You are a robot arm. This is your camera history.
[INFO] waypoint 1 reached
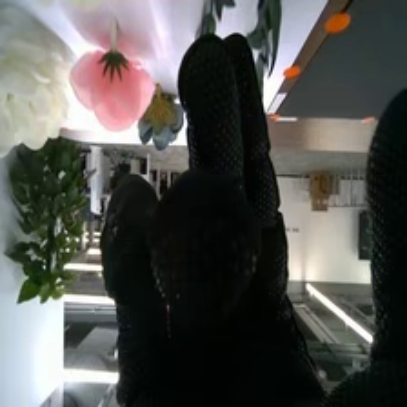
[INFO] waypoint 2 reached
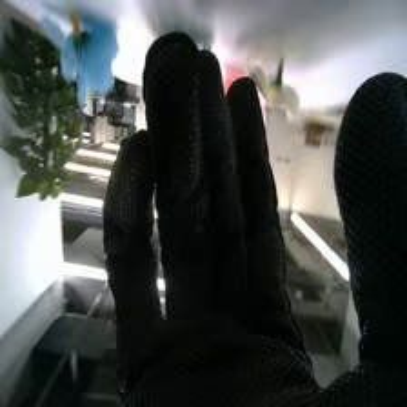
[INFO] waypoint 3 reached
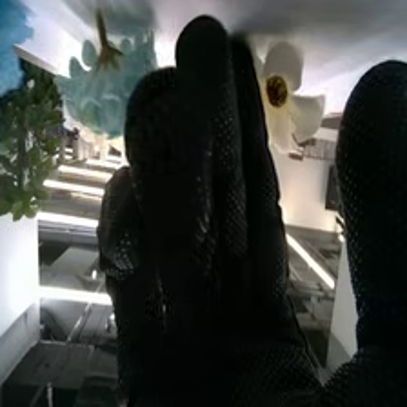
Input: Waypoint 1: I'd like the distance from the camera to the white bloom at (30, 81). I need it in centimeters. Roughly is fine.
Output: Around 15cm
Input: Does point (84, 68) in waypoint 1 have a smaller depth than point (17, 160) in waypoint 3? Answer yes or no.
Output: Yes
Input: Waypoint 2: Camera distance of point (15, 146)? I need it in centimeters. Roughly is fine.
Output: Around 204cm
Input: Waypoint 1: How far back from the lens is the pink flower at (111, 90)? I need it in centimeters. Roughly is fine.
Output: Around 14cm
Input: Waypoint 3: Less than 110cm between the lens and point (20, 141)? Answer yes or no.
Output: No
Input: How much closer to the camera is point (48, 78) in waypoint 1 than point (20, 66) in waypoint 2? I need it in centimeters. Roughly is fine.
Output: 175cm
